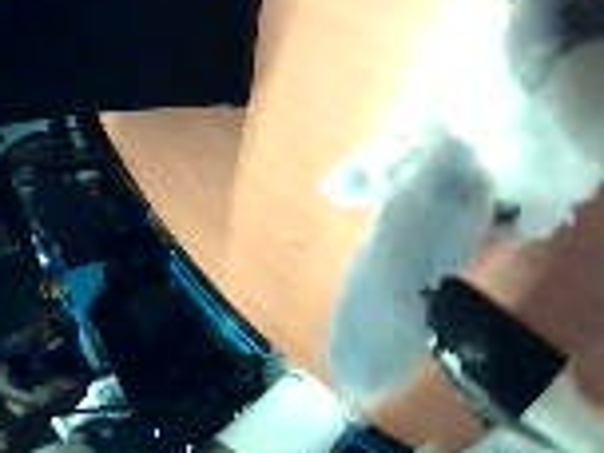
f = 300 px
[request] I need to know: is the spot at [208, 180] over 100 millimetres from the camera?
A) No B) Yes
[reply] B
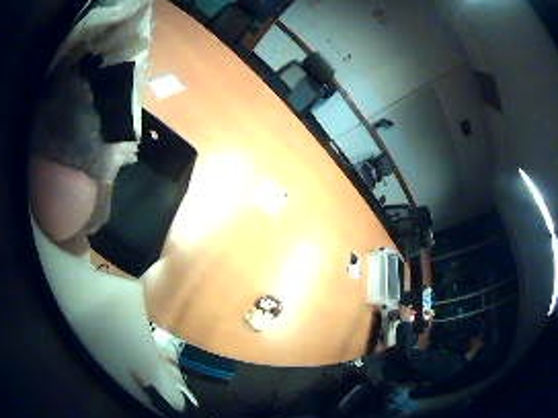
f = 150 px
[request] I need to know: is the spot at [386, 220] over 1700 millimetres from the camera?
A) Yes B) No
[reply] A
